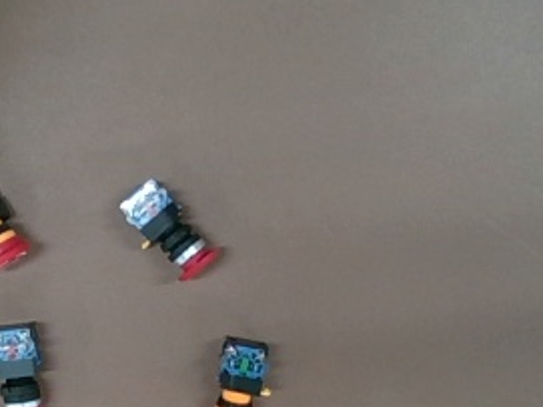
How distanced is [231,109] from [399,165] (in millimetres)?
137

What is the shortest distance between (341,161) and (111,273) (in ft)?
0.65

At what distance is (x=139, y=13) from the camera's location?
597 millimetres

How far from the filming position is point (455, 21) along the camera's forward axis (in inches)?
24.58

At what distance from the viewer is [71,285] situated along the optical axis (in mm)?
600

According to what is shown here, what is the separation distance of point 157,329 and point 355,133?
0.22 metres

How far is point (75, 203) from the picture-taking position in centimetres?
59.7

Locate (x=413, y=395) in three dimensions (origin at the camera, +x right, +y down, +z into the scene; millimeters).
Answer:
(113, 156, 634)

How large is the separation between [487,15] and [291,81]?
0.15 m

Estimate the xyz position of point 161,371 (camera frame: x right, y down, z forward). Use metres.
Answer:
(-0.089, 0.136, 0.611)

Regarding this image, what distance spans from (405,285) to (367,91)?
15.4 cm

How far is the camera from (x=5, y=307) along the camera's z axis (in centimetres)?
59.5

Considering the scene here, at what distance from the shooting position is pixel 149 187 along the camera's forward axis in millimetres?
577

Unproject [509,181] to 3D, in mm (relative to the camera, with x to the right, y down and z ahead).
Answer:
(181, -15, 635)

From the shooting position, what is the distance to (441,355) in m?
0.64

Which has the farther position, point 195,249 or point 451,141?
point 451,141

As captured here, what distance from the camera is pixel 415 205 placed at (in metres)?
0.63

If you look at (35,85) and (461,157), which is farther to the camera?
(461,157)

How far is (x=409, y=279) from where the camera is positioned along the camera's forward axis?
63.0 cm

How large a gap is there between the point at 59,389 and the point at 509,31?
17.55 inches

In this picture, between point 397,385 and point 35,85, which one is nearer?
point 35,85
